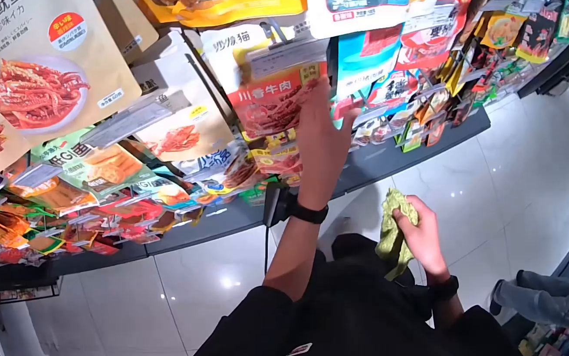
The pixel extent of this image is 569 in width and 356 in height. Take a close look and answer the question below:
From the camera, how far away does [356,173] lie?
1.466 m

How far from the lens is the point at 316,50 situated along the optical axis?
24.9 cm

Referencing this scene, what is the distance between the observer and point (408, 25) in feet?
0.817

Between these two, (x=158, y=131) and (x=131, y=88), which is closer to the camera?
(x=131, y=88)

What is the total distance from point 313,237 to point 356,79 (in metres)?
0.294

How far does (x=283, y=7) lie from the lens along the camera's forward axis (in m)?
0.228

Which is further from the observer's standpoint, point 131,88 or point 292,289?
point 292,289

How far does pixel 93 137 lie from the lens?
0.229 m

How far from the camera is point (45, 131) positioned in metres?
0.197

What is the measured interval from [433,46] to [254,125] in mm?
426

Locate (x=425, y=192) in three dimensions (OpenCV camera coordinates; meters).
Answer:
(1.045, 0.115, 1.765)

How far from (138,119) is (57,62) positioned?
0.109m

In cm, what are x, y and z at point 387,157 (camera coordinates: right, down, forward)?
(60.5, -11.1, 146.8)

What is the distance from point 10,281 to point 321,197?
235.0 cm

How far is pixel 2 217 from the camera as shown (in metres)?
0.432

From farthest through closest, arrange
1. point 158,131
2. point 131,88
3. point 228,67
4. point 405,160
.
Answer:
point 405,160
point 158,131
point 228,67
point 131,88

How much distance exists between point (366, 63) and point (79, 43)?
43.1 cm

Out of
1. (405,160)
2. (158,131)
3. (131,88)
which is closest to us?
(131,88)

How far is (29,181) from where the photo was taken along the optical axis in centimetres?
23.9

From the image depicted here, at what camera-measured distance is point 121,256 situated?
144.3cm

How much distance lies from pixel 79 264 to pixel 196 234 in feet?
3.273

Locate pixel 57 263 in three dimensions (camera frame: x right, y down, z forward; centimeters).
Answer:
(-168.5, 70.3, 140.8)
